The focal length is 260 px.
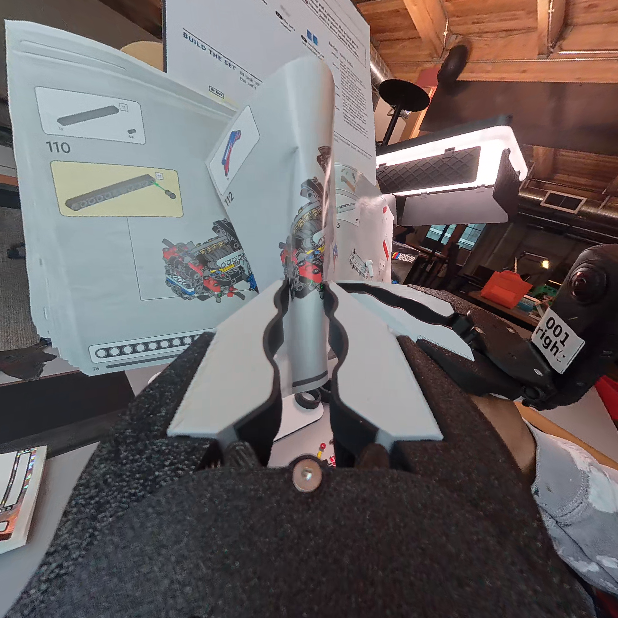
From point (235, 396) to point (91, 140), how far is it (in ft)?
0.679

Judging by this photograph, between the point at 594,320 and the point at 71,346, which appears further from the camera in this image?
the point at 71,346

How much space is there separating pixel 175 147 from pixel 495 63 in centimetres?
475.1

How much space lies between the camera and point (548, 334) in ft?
0.613

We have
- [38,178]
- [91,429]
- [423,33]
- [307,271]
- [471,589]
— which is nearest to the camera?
[471,589]

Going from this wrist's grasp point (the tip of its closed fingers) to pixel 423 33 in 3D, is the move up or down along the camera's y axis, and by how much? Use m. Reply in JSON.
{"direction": "up", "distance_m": 3.386}

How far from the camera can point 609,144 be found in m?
2.615

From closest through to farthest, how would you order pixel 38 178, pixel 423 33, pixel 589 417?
pixel 38 178 → pixel 589 417 → pixel 423 33

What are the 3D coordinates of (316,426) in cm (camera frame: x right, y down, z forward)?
(1.2, 17.6, 38.9)

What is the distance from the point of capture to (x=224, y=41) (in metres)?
0.225

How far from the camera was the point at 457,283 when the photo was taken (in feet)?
11.021

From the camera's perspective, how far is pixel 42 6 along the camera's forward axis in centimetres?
247.0

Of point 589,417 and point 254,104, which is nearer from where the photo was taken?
point 254,104

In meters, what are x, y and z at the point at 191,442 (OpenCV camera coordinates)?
(-0.028, 0.032, 0.061)

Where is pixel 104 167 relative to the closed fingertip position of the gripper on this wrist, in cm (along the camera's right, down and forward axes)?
(-13.7, -8.1, 2.1)

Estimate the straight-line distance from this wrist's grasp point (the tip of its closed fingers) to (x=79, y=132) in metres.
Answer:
0.179

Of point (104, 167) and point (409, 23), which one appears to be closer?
point (104, 167)

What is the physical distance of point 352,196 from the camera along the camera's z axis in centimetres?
32.4

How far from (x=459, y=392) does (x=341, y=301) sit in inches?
2.21

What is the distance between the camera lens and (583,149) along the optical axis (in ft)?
8.962

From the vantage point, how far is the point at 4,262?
158.9 cm

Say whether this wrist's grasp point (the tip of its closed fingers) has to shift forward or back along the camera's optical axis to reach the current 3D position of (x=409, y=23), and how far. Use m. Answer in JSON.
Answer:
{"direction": "forward", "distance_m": 3.341}

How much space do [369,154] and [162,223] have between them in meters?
0.315

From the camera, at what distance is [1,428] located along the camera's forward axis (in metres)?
0.252

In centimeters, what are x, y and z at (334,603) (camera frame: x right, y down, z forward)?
(0.4, 4.3, 3.8)

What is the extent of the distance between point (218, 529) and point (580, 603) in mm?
60

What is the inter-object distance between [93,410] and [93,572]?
34.5 centimetres
